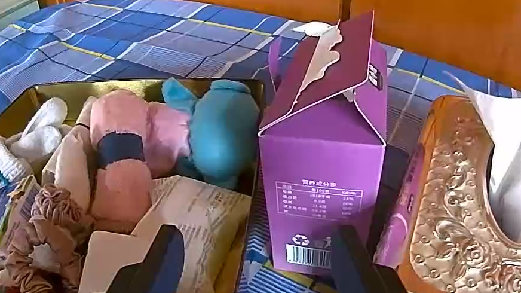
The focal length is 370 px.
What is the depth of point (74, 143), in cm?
28.1
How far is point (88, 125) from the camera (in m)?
0.309
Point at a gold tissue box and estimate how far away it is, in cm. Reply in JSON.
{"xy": [503, 225], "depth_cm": 13.8}
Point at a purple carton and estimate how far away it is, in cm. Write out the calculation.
Location: (324, 171)
Edge pixels: (258, 142), (386, 145)
Apparent size = √((386 − 258)² + (145 − 142)²) = 128 px
True size ≈ 5.9 cm
Distance = focal length × true size / apparent size = 370 × 5.9 / 128 = 17.1 cm
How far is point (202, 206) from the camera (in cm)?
24.0
